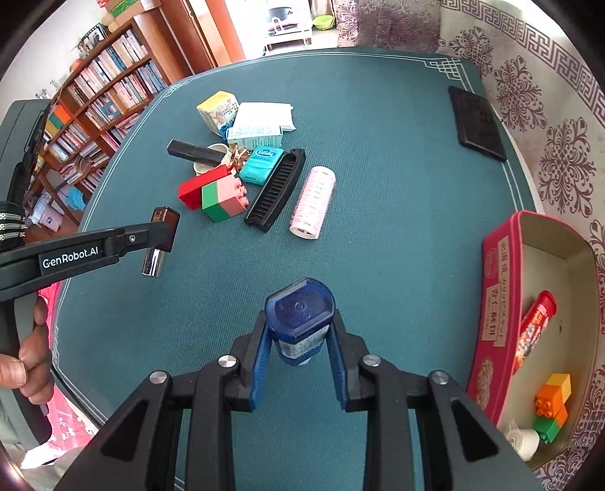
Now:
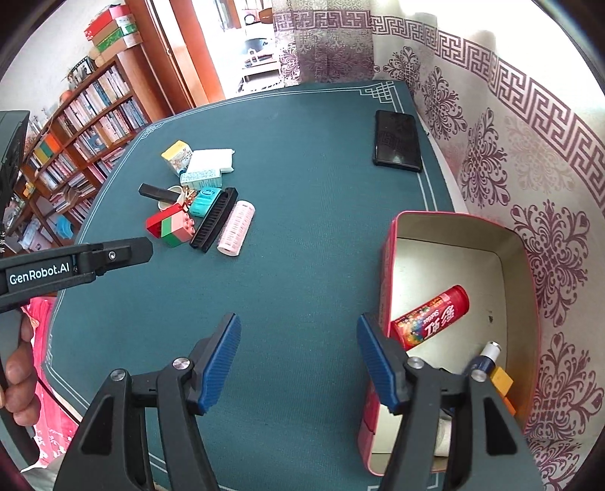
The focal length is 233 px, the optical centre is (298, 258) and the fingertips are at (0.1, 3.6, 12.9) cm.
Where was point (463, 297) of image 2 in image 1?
[553, 304]
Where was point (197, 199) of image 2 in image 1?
[251, 161]
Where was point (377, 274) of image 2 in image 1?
[480, 273]
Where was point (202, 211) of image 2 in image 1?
[259, 177]
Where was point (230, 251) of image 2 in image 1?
[309, 233]
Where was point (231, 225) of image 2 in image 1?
[310, 198]
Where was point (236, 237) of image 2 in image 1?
[317, 215]
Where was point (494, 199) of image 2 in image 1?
[577, 208]
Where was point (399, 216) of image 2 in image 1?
[519, 216]
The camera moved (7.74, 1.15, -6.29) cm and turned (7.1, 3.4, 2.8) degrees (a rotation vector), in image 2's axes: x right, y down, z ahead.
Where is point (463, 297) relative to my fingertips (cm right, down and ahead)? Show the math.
Match in image 1: (553, 304)
Lens distortion: too large to triangulate
Estimated depth ≈ 18.5 cm
Right of the camera ≈ 16.2 cm
Down from the camera ≈ 3.9 cm
Offset = (right, down, depth) − fingertips = (16.2, 3.9, 18.5) − (0.1, 3.6, 12.9) = (16.1, 0.3, 5.6) cm
If I closed now, would that point be between the fingertips? no
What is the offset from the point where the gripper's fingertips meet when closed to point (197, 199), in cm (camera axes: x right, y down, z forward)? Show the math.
Match in image 1: (251, 161)
Lens distortion: too large to triangulate
Estimated depth ≈ 31.3 cm
Right of the camera ≈ -14.9 cm
Down from the camera ≈ -8.7 cm
Offset = (right, down, depth) − fingertips = (-14.9, -8.7, 31.3) − (0.1, 3.6, 12.9) = (-15.0, -12.3, 18.4) cm
If I closed now, would that point be between the fingertips? no
